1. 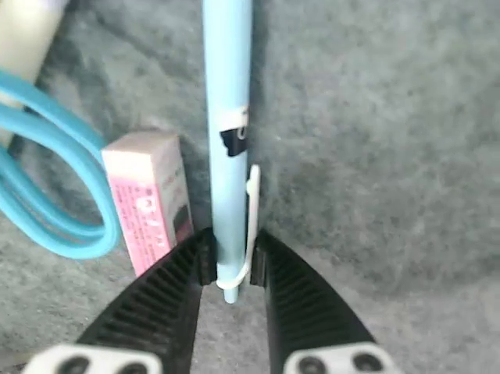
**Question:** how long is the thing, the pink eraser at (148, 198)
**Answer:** Approx. 38 mm.

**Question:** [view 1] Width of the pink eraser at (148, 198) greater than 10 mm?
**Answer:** Yes.

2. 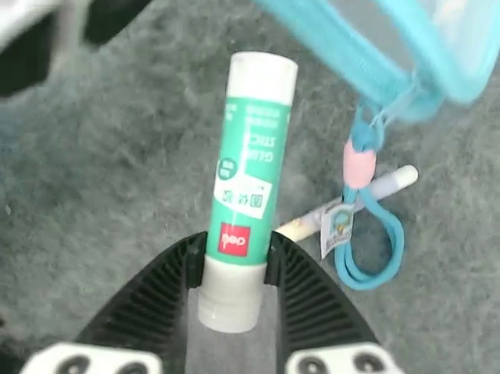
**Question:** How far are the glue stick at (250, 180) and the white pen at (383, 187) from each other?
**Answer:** Approx. 132 mm.

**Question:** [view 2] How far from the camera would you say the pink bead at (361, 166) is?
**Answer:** Approx. 189 mm.

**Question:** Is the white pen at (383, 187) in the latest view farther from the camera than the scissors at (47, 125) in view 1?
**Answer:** Yes.

